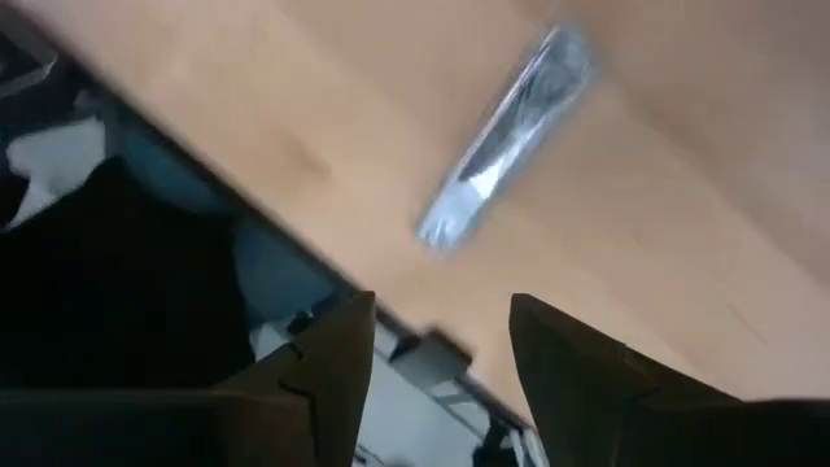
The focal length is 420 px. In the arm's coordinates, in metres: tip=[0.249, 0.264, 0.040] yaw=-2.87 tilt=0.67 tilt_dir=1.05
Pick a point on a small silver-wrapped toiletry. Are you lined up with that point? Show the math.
Small silver-wrapped toiletry: pixel (510, 134)
Where the gripper would land if lowered vertically: (512, 205)
Offset right in the picture ≈ -0.005 m
Offset up in the picture ≈ 0.025 m
Picture right, in the arm's axes = (cos(yaw), sin(yaw)) = (cos(-2.87), sin(-2.87)) = (-0.963, -0.268)
Picture up, in the arm's axes = (-sin(yaw), cos(yaw)) = (0.268, -0.963)
Move = offset right × picture right + offset up × picture up = -0.005 × (-0.963, -0.268) + 0.025 × (0.268, -0.963) = (0.012, -0.023) m
New position = tip + move = (0.249, 0.264) + (0.012, -0.023) = (0.261, 0.241) m
Length of the move = √(0.012² + (-0.023)²) = 0.026 m
Lined up (within 0.02 m)? 0.026 ≥ 0.02, so no
